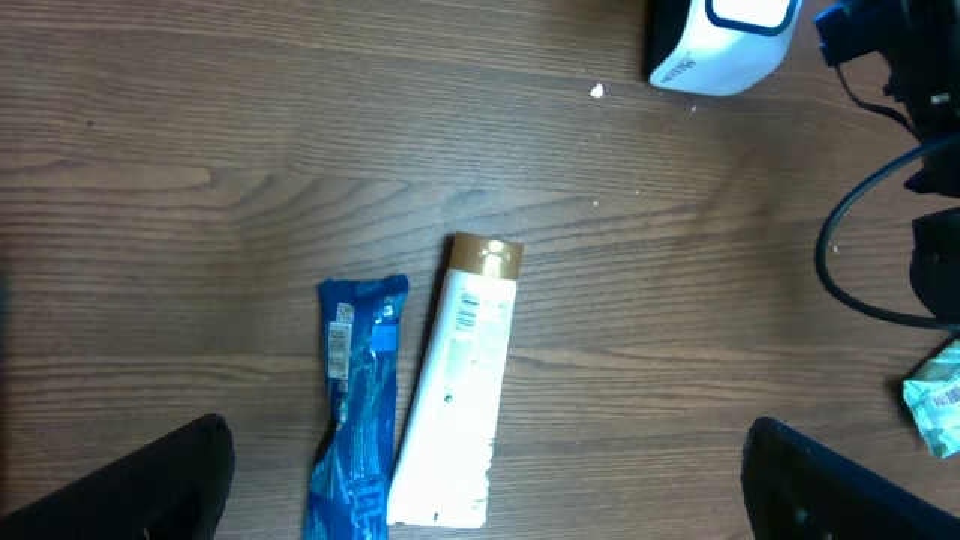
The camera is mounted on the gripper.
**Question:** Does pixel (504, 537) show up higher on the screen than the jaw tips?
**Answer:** No.

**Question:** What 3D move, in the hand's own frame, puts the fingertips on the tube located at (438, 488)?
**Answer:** Left: 0.031m, then down: 0.216m, then forward: 0.170m.

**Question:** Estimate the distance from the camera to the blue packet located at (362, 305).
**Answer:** About 0.318m.

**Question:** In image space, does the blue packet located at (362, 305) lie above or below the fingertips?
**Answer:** Above.

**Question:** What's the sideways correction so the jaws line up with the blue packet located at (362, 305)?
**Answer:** Left: 0.078m.

